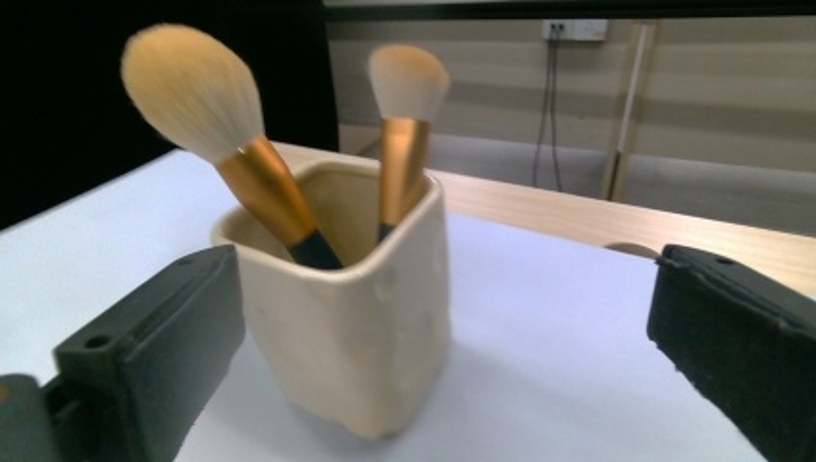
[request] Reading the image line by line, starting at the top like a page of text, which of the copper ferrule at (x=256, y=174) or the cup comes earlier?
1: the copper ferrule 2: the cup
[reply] 1
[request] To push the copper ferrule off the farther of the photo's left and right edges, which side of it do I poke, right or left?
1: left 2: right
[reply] 1
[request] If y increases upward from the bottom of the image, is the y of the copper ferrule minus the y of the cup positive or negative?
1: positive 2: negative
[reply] 1
